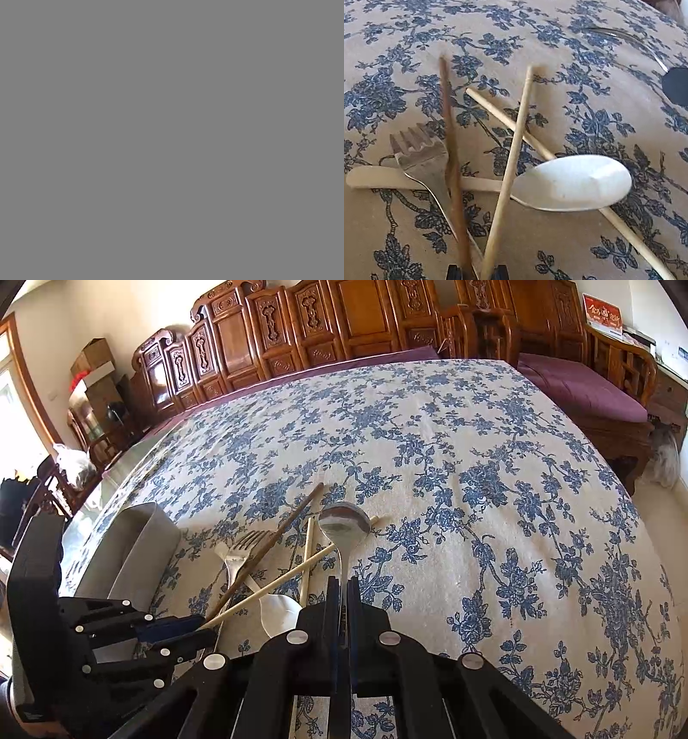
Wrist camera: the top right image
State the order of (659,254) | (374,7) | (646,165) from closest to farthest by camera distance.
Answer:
(659,254), (646,165), (374,7)

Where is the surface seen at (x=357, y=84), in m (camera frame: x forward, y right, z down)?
(0.218, -0.125, -0.050)

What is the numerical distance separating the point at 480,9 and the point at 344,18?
0.171m

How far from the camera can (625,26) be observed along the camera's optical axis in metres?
0.336

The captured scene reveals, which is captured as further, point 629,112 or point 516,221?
point 629,112

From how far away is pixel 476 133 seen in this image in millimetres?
190

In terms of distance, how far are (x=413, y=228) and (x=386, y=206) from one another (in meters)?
0.021

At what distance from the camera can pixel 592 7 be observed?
1.200 ft

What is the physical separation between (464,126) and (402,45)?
0.426 ft

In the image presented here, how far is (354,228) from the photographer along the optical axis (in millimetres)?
138

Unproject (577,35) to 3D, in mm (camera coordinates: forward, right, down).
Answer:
(299, 65, -111)

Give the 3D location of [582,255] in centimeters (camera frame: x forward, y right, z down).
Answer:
(14.2, 3.5, 5.7)

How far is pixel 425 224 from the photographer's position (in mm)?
145

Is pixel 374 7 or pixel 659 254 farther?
pixel 374 7

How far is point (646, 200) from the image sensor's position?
0.554ft

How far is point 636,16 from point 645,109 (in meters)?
0.218

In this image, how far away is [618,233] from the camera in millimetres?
152

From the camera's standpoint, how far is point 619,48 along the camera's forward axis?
0.292 m

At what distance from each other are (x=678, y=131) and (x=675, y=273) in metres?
0.119

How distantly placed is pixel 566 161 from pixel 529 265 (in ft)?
0.195

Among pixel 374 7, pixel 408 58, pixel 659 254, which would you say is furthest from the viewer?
pixel 374 7

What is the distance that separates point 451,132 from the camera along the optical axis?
18.7cm

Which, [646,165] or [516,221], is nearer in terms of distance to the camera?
[516,221]
